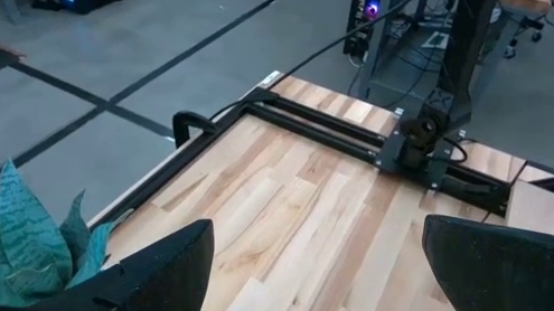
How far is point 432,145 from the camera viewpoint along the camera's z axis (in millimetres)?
626

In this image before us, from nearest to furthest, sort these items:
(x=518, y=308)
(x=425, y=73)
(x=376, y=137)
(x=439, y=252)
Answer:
(x=518, y=308) → (x=439, y=252) → (x=376, y=137) → (x=425, y=73)

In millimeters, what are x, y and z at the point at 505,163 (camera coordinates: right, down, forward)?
(459, 17, 715)

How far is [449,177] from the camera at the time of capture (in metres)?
0.67

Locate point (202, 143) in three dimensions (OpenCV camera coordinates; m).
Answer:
(-0.147, -0.022, 0.717)

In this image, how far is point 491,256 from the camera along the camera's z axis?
74 millimetres

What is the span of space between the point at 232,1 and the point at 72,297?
380.6 centimetres

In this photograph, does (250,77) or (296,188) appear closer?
(296,188)

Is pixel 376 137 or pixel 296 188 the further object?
pixel 376 137

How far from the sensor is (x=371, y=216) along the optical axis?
615mm

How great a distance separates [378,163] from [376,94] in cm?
167.6

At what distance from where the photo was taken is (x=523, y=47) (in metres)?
3.13

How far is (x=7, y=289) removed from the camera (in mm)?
336

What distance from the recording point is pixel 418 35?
261.6 cm

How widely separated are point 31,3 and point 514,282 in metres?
4.08

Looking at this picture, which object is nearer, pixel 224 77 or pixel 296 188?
pixel 296 188

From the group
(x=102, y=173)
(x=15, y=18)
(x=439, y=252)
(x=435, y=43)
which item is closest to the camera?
(x=439, y=252)

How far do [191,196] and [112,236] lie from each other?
0.457 feet

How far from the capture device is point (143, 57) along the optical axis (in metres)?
2.69

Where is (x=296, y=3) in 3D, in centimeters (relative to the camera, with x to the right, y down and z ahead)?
(18.7, -148.2, 360.9)

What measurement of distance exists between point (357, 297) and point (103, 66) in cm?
257.6

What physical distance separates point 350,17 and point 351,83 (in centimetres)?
52.2

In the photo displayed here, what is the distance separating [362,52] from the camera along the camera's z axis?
280.1 centimetres
